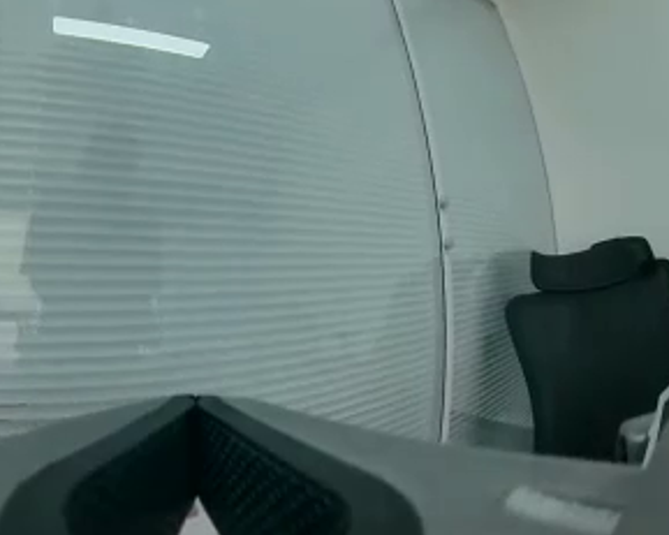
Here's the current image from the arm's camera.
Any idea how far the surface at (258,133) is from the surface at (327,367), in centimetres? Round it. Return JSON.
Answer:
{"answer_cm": 44}
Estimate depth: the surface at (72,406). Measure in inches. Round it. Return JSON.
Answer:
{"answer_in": 14}
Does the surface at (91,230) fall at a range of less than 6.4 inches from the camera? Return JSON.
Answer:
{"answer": false}
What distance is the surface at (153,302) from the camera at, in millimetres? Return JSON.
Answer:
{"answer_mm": 446}
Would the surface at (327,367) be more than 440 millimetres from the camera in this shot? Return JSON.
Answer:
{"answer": true}
